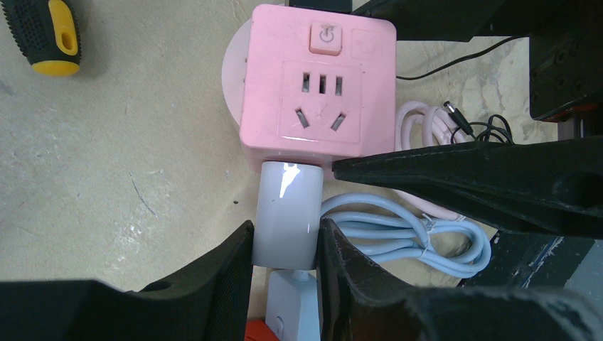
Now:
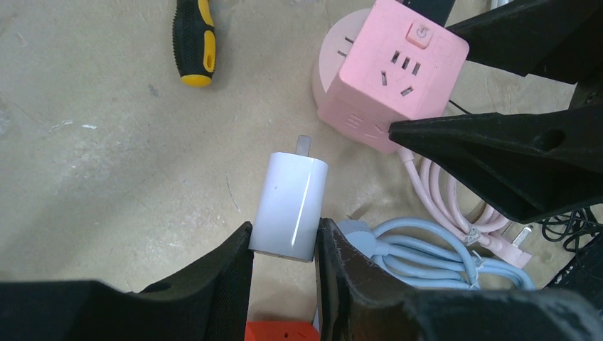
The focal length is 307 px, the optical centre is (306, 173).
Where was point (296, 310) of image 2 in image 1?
hidden
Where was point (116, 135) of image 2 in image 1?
out of view
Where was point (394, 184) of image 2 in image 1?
hidden
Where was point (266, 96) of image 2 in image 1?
[161, 77]
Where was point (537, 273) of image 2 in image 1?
hidden
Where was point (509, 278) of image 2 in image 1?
[462, 233]
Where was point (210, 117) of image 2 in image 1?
[95, 112]
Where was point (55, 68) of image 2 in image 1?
out of view
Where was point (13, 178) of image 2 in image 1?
out of view
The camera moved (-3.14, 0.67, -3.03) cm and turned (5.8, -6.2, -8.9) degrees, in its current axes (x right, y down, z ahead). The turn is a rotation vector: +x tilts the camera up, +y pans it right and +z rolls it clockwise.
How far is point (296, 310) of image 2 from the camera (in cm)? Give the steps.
Match in image 1: hidden, so can't triangulate
Depth by eye ≈ 25.9 cm
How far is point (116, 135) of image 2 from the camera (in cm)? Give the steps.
Match in image 1: out of view, so can't triangulate
Depth by eye ≈ 22.8 cm
